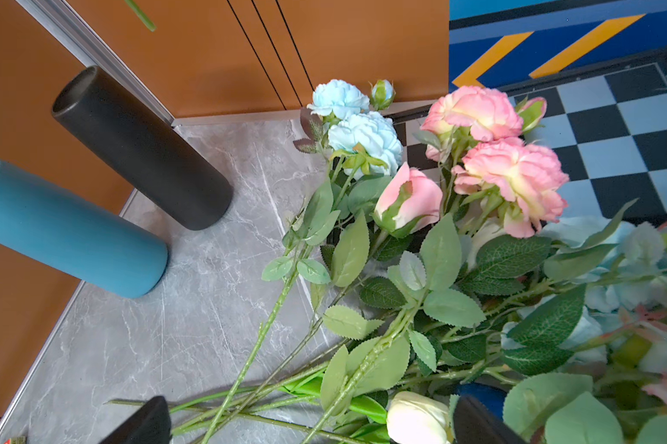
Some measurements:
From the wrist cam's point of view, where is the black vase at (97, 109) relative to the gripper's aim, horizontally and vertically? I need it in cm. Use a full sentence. The planar move that aligns the end effector with the black vase at (97, 109) is 22.1 cm to the left and 7.2 cm up.
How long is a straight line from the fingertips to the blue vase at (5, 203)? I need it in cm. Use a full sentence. The blue vase at (5, 203) is located 37.4 cm from the end effector's fingertips.
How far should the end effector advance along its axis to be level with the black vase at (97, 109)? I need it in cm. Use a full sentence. Measured along the approach axis, the fingertips are short of the black vase at (97, 109) by 25.8 cm.
